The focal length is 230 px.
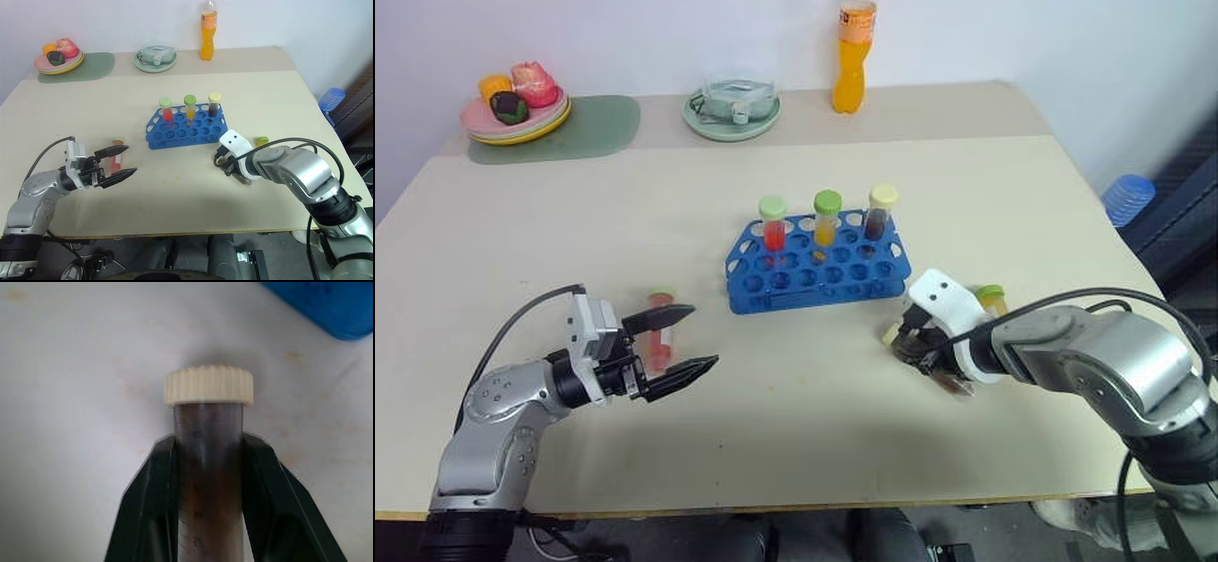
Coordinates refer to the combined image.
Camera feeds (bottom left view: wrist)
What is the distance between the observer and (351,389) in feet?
0.39

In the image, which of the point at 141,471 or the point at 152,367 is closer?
the point at 141,471

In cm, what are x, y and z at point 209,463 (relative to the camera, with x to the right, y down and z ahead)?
(0.8, 1.4, 7.6)

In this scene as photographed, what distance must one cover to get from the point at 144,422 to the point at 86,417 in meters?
0.03

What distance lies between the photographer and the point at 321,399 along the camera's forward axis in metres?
0.12

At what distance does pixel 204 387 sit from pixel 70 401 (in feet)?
0.25

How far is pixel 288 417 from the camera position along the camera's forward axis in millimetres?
117

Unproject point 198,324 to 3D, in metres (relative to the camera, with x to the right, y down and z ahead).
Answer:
(0.007, -0.050, 0.117)

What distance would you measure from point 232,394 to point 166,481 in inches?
1.37

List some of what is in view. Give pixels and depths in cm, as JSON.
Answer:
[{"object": "brown tube", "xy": [208, 456], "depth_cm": 7.6}]

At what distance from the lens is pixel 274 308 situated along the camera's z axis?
0.12m

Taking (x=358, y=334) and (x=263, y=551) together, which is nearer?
(x=263, y=551)

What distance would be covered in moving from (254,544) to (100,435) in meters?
0.08

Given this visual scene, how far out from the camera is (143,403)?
11.7 centimetres

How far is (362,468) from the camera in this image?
118 millimetres

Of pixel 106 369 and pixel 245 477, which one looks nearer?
pixel 245 477

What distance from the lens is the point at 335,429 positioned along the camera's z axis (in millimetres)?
119

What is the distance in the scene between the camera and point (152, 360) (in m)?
0.12
